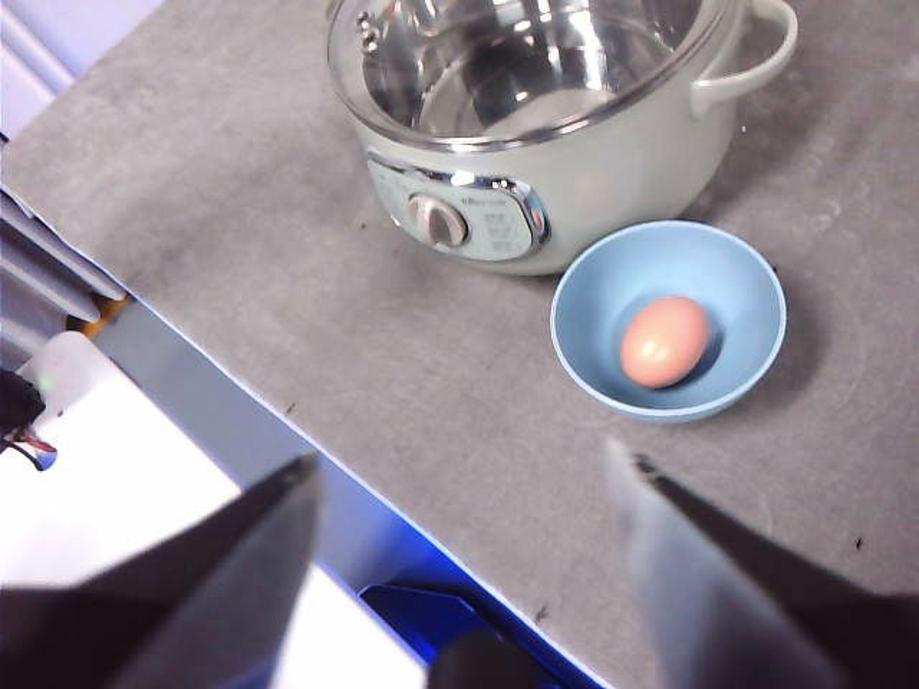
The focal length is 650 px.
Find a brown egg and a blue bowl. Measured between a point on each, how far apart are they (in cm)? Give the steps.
Brown egg: at (664, 340), depth ≈ 35.7 cm
Blue bowl: at (733, 274), depth ≈ 36.7 cm
Offset across the image ≈ 5.6 cm
Depth offset = 36.7 - 35.7 = 1.0 cm
Total distance = √(offset across the image² + depth offset²) = √(5.6² + 1.0²) = 5.7 cm
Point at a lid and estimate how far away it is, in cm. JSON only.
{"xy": [517, 59], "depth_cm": 49.8}
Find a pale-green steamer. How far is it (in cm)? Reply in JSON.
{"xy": [618, 188], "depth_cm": 36.1}
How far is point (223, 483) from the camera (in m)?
0.452
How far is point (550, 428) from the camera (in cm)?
39.4
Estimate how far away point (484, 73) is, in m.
0.496
